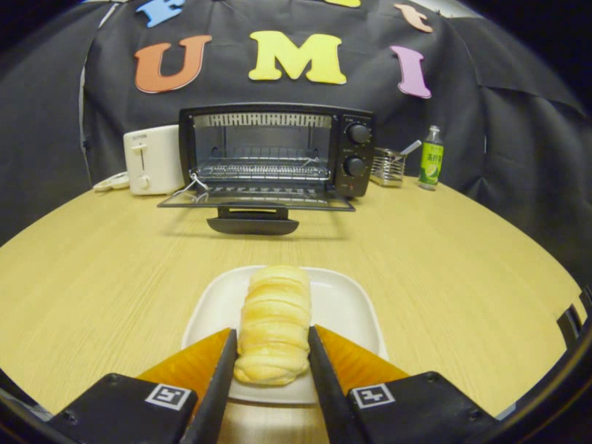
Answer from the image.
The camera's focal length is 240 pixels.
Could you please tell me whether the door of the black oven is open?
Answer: Yes, the oven door is open.
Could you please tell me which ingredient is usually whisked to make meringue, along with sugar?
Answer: Egg whites
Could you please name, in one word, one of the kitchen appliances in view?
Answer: Toaster
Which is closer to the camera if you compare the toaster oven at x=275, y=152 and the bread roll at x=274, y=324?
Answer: bread roll
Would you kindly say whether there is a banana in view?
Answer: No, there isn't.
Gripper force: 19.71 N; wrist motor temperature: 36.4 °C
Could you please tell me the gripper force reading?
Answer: The gripper force reading is 19.71 N.
